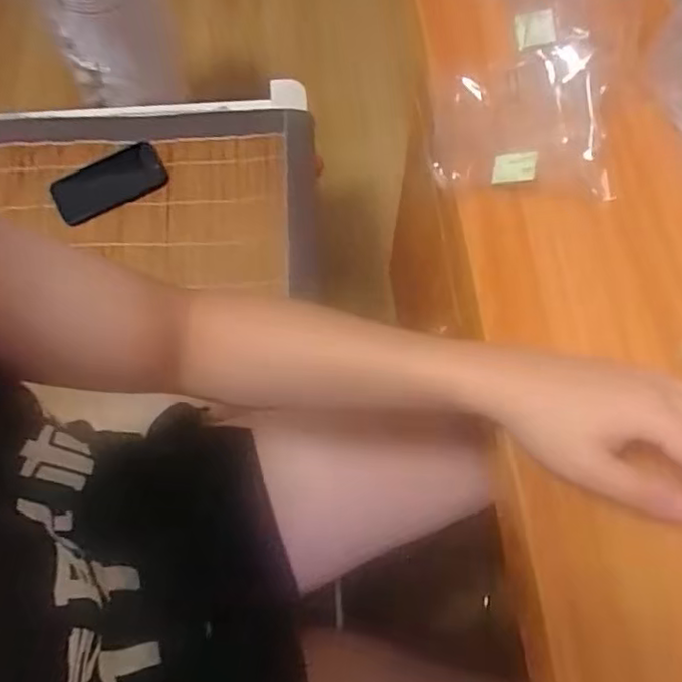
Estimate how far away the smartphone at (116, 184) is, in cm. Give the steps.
Edge pixels: (56, 208), (161, 160)
Real size parallel to the image plane ~ 16.1 cm
Size in pixels = sqrt((161 - 56)**2 + (208 - 160)**2) = 115 px
Focal length ~ 630 px
Depth = focal length * real size / size in pixels = 630 * 16.1 / 115 = 88.2 cm
